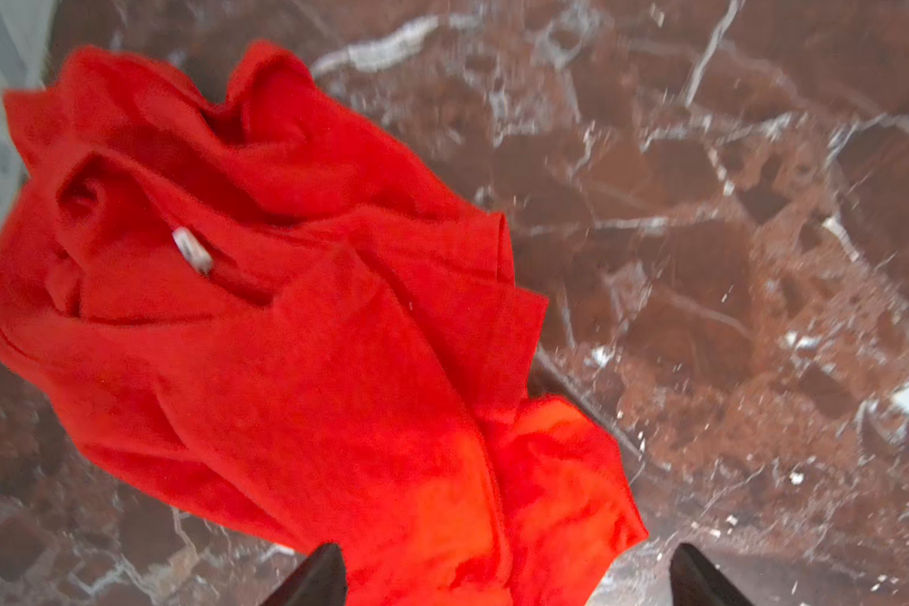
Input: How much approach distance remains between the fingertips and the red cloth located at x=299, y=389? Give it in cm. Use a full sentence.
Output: The remaining forward travel before the fingers are even with the red cloth located at x=299, y=389 is 8.1 centimeters.
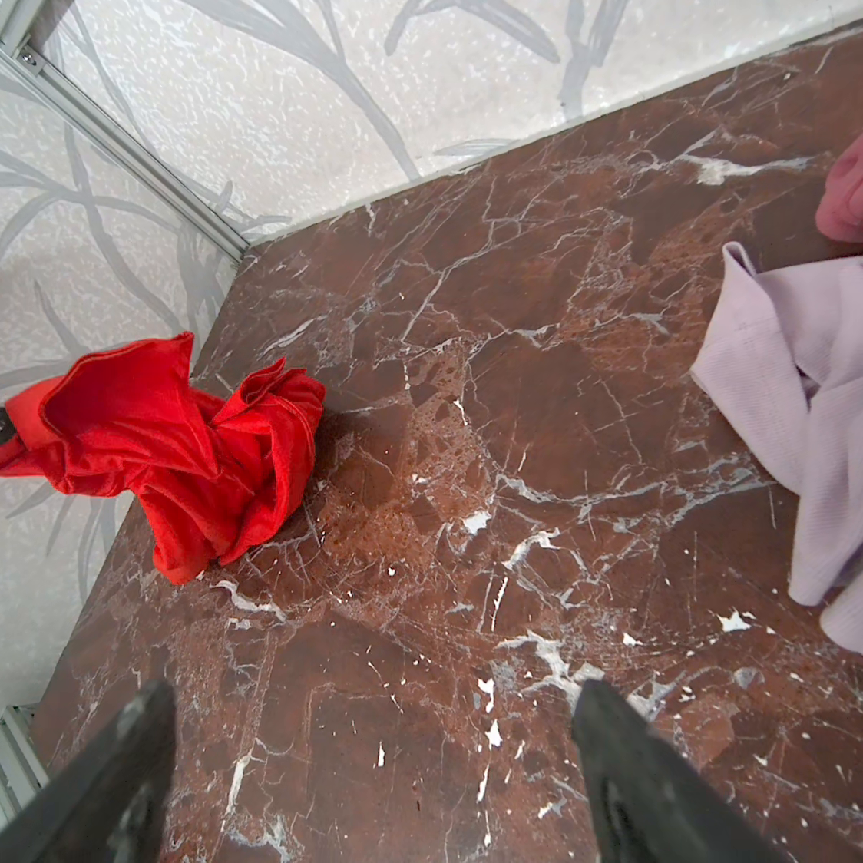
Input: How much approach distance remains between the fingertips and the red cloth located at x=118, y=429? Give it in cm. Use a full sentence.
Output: The remaining forward travel before the fingers are even with the red cloth located at x=118, y=429 is 29.6 centimeters.
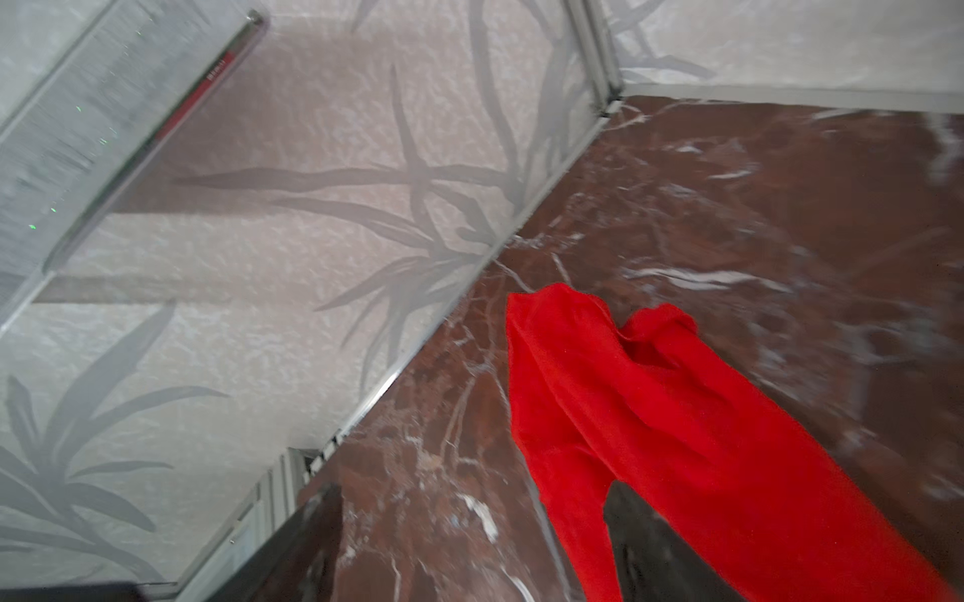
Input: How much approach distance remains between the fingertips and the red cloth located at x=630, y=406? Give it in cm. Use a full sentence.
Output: The remaining forward travel before the fingers are even with the red cloth located at x=630, y=406 is 13.6 centimeters.
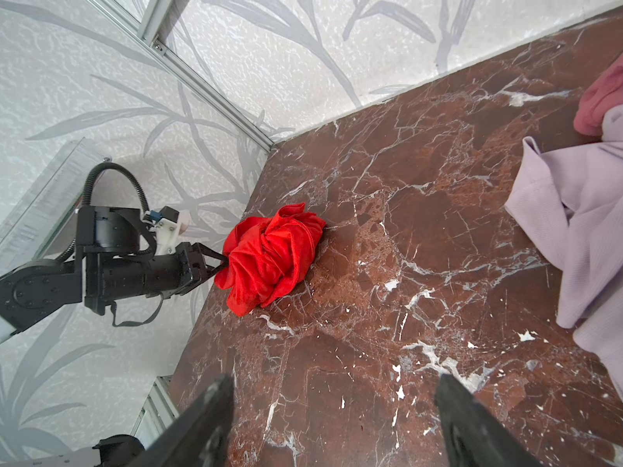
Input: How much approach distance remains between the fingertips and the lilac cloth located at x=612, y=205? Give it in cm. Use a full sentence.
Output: The remaining forward travel before the fingers are even with the lilac cloth located at x=612, y=205 is 13.2 centimeters.
